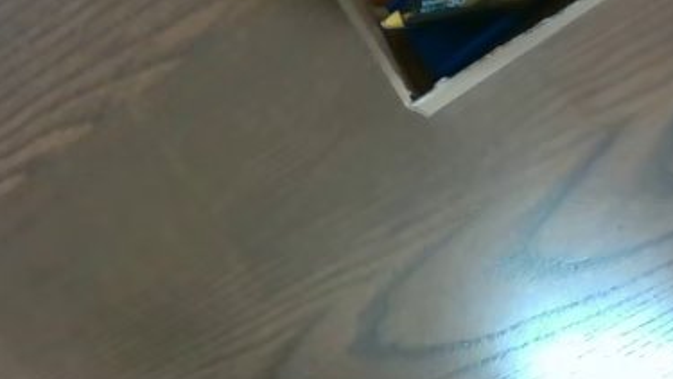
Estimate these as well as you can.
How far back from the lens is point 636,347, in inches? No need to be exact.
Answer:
The camera is 13 inches from point 636,347.
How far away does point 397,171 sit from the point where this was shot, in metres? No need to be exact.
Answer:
Maybe 0.36 metres.
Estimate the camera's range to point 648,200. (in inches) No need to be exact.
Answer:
About 13 inches from the camera.
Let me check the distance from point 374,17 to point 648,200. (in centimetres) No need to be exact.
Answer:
Somewhere around 19 centimetres.
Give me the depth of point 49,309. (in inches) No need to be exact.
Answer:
That's 17 inches.
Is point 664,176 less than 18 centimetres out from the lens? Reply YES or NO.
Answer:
NO.
